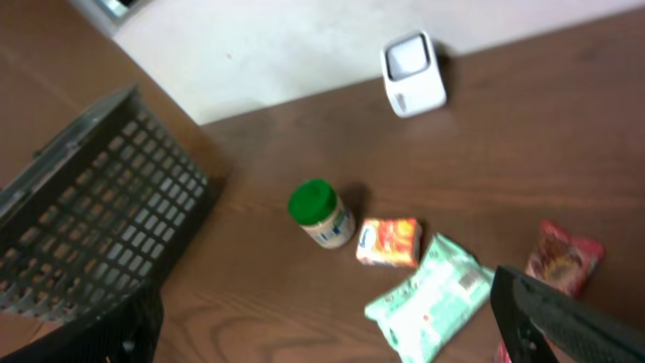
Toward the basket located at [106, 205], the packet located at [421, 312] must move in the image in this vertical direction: up.
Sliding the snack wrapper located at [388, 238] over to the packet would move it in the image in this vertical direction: down.
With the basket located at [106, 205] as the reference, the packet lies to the right in the picture.
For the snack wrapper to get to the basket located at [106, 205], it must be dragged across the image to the left.
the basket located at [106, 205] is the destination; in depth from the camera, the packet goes farther
